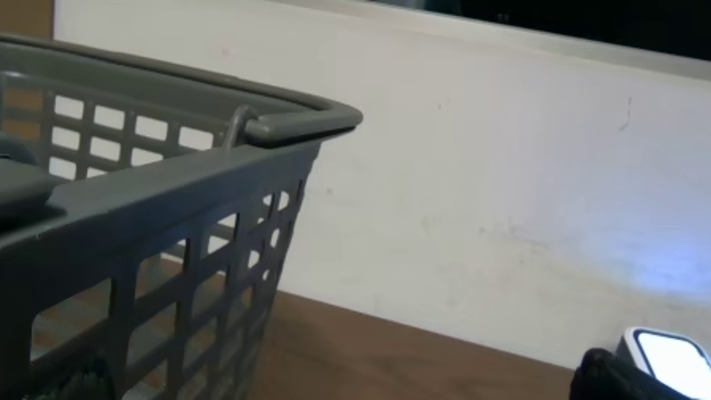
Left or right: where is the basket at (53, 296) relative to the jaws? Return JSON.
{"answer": "left"}
